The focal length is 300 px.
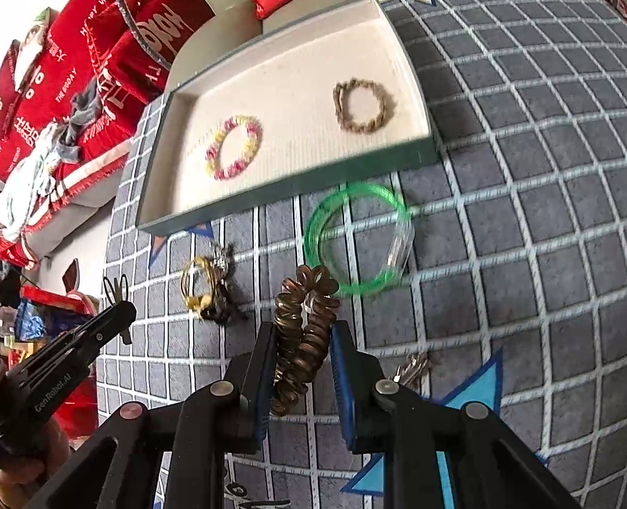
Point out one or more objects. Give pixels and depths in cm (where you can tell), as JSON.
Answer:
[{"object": "translucent green bangle", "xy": [355, 240]}, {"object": "silvery metal clip", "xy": [413, 370], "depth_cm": 16.5}, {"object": "bronze spiral hair tie", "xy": [302, 328]}, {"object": "black clip", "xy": [224, 307], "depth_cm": 22.2}]

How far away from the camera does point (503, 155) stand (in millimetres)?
168

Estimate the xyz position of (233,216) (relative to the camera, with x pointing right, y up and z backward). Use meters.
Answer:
(-0.071, 0.034, -0.261)

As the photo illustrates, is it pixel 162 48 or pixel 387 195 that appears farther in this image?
pixel 162 48

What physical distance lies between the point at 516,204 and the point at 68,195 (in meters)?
1.620

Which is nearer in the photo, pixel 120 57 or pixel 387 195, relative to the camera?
pixel 387 195

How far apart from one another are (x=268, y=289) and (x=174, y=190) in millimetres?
180

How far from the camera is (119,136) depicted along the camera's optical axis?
2.783ft

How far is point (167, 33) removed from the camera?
0.741 m

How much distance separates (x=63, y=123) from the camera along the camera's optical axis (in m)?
1.184

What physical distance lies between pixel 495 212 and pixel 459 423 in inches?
5.77

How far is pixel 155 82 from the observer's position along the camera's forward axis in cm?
67.2

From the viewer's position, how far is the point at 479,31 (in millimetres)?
193

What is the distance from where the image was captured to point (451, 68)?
200 mm

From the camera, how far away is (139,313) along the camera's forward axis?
299 millimetres

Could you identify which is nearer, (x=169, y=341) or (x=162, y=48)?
(x=169, y=341)

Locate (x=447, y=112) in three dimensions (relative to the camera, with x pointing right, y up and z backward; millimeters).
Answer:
(103, 108, -194)

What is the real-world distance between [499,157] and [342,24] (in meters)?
0.227
